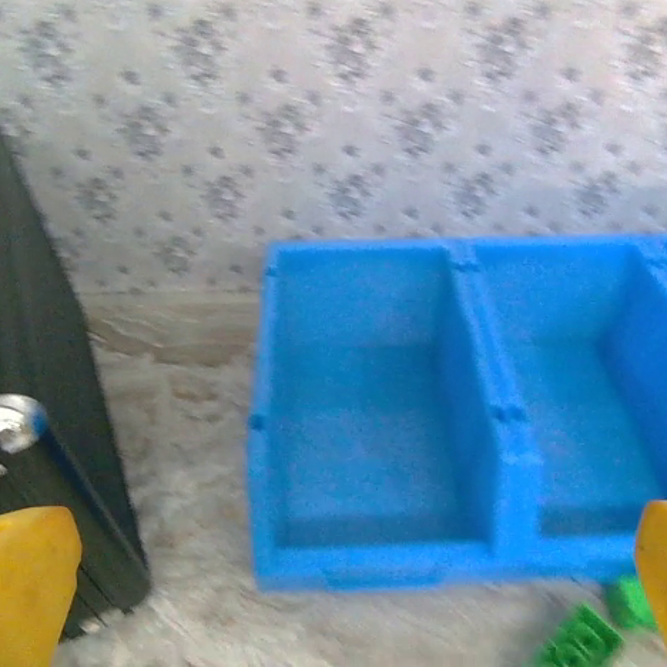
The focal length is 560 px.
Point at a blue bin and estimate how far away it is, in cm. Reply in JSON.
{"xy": [473, 414], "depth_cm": 36.7}
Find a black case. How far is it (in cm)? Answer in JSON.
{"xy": [20, 402], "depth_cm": 21.3}
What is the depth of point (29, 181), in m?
0.497
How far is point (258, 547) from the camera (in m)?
0.317
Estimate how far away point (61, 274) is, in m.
0.436
